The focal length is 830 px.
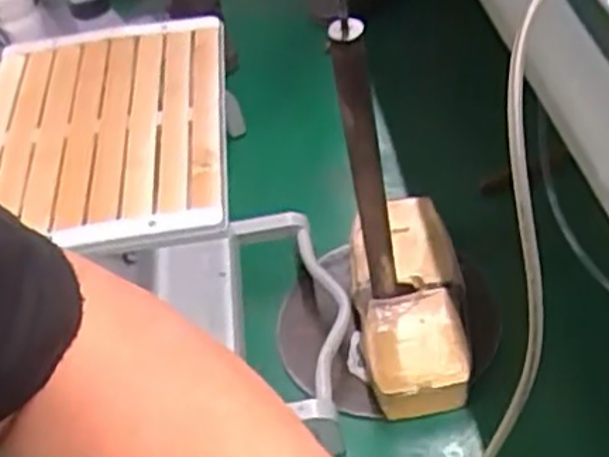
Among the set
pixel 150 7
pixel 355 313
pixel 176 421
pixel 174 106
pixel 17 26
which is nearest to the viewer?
pixel 176 421

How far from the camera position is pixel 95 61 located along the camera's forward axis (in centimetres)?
111.6

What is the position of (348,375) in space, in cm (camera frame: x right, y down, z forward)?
(6.4, 21.2, 120.2)

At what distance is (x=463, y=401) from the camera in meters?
1.130

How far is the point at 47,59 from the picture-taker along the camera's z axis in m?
1.124

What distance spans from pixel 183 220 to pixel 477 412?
518 millimetres

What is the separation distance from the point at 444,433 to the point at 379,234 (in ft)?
0.999

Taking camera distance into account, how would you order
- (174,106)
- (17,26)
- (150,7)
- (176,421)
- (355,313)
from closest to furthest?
(176,421) → (174,106) → (355,313) → (17,26) → (150,7)

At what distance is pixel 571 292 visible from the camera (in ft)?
4.072

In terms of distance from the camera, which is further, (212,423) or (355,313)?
(355,313)

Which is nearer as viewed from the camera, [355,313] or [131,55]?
[131,55]

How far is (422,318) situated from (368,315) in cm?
7.9

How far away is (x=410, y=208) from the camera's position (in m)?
1.314

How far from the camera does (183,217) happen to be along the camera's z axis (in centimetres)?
85.8

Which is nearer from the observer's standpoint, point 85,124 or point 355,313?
point 85,124

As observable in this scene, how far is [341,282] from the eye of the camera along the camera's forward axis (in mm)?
1317

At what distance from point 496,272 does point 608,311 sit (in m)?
0.257

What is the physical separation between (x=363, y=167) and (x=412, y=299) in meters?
0.265

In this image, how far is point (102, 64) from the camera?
1108 mm

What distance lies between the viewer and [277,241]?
133.0 centimetres

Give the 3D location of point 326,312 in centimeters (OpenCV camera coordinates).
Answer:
(3.6, 13.5, 134.6)

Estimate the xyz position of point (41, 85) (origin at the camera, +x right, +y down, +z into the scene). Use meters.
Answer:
(-0.337, -0.185, 1.119)

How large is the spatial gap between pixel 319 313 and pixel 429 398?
0.292 m
